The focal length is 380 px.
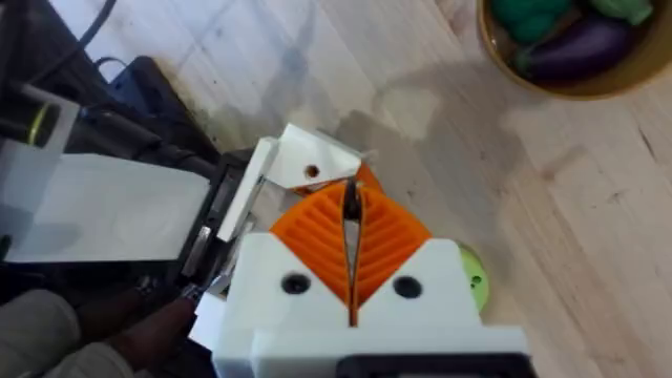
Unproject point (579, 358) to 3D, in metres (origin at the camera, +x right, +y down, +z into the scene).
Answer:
(0.256, 0.188, 0.411)

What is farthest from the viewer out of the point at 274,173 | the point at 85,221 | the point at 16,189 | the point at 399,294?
the point at 274,173

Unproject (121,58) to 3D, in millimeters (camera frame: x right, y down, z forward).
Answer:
(-266, -152, 465)

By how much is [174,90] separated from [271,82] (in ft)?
0.410

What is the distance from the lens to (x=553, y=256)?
394 mm

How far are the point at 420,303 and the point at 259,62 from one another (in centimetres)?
36.5

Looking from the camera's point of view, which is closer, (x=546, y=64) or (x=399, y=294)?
(x=399, y=294)

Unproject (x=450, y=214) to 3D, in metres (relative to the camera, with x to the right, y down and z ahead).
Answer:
(0.118, 0.033, 0.410)

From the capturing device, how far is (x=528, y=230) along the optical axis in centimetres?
39.4

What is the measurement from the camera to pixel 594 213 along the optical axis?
374 millimetres

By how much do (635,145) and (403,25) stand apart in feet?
0.796

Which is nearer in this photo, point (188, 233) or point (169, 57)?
point (188, 233)

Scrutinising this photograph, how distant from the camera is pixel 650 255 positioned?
0.371 m

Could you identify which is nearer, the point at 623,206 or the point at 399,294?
the point at 399,294

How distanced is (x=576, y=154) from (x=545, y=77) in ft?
0.297

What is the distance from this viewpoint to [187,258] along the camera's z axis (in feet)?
0.843

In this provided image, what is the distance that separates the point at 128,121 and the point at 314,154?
6.05 inches

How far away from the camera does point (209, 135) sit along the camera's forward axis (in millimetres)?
459

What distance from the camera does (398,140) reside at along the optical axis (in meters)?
0.406

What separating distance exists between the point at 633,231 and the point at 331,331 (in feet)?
1.267

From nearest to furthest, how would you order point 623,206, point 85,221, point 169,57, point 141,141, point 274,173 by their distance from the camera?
point 85,221, point 274,173, point 141,141, point 623,206, point 169,57

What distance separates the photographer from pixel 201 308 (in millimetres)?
277

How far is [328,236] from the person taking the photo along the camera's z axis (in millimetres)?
161
